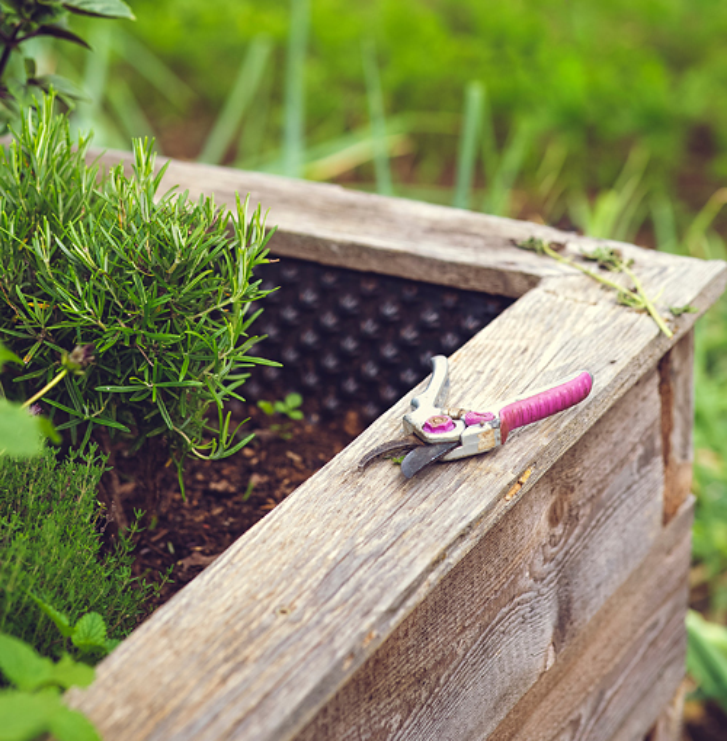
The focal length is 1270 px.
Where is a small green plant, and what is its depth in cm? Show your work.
Pixel: (609, 265)
Opposite edges: (531, 237), (672, 331)
Apparent size = sqrt((672 - 531)**2 + (331 - 237)**2) = 169 px
Real size ~ 15.9 cm
Distance from the camera = focal length * real size / apparent size = 1270 * 15.9 / 169 = 119.5 cm
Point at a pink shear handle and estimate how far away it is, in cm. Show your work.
Pixel: (544, 404)
Opposite edges: (500, 426), (592, 379)
Apparent size = sqrt((592 - 500)**2 + (426 - 379)**2) = 103 px
Real size ~ 7.7 cm
Distance from the camera = focal length * real size / apparent size = 1270 * 7.7 / 103 = 94.9 cm
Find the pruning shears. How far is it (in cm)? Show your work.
Pixel: (470, 424)
Opposite edges: (359, 462), (592, 387)
Apparent size = sqrt((592 - 359)**2 + (462 - 387)**2) = 245 px
Real size ~ 18.0 cm
Distance from the camera = focal length * real size / apparent size = 1270 * 18.0 / 245 = 93.3 cm
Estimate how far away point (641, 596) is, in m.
1.24
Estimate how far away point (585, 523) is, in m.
1.09
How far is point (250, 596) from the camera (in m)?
0.83
